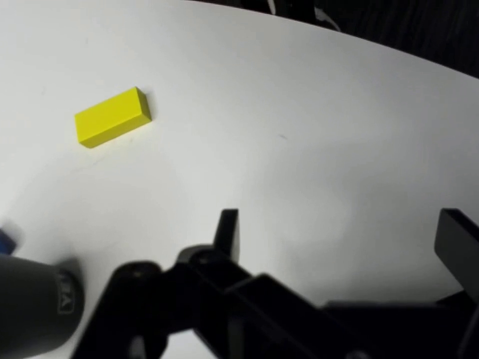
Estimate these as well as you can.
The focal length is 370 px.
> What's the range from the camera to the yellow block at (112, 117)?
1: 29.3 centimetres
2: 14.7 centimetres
1
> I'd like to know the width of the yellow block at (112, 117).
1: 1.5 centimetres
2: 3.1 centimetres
2
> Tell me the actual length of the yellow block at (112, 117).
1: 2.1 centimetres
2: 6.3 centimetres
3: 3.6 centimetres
2
